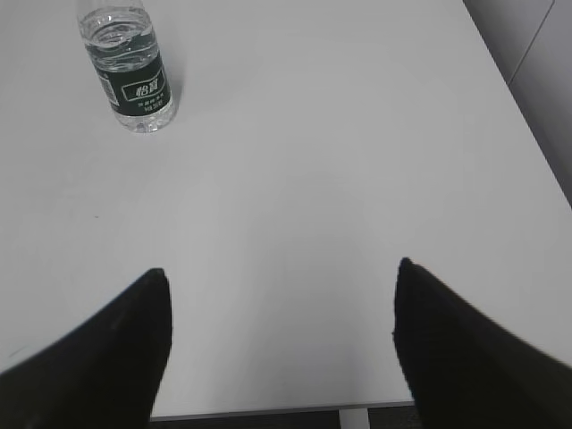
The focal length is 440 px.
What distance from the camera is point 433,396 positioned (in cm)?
9.6

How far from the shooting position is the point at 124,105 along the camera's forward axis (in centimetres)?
41.0

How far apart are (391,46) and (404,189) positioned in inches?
8.70

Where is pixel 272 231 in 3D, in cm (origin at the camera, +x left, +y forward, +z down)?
(1.4, 38.7, 2.9)

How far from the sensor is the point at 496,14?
0.577 m

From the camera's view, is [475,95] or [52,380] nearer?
[52,380]

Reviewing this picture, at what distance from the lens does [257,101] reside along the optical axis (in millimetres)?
483

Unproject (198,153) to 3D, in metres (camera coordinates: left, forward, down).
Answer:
(0.089, 0.437, -0.045)

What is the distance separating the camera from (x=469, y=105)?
48.8 cm

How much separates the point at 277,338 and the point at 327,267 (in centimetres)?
7.2

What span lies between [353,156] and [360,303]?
15.4cm

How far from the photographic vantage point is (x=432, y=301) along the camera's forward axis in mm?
96

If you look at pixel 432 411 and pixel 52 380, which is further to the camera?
pixel 432 411

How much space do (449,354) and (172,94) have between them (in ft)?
1.359

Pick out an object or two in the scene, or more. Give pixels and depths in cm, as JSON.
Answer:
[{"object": "bottle", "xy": [130, 71], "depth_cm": 38.1}]

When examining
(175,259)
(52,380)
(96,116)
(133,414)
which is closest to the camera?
(52,380)

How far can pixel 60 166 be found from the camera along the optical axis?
1.384 feet

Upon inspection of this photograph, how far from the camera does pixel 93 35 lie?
363 millimetres
